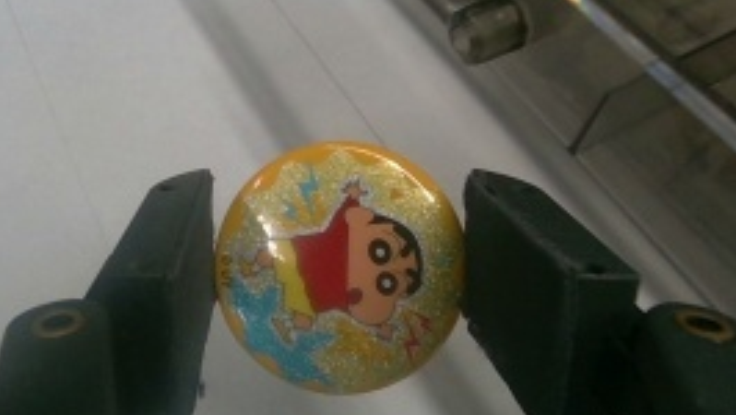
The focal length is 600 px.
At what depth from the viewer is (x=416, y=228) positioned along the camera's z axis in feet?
0.290

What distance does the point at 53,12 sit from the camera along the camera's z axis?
0.214 m

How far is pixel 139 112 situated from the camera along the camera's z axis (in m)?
0.194

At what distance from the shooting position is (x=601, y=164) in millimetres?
111

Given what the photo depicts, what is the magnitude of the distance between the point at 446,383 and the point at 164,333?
0.106 meters

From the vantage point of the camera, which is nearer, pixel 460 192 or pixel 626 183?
pixel 626 183

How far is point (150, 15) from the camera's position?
21.7 centimetres

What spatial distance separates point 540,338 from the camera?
0.256 feet

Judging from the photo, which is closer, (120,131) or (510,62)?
(510,62)

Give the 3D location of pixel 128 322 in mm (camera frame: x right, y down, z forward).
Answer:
(-28, 14, 68)

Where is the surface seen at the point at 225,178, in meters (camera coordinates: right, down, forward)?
(-0.045, -0.009, 0.184)

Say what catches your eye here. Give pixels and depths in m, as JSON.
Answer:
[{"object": "red shirt", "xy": [338, 266], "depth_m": 0.086}]

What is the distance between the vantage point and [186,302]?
0.250ft

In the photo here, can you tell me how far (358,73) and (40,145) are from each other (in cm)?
11.0

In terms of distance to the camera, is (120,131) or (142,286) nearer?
(142,286)

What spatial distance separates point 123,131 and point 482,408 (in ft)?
0.448

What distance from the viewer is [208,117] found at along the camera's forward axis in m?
0.196

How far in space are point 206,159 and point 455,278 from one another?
0.119 meters
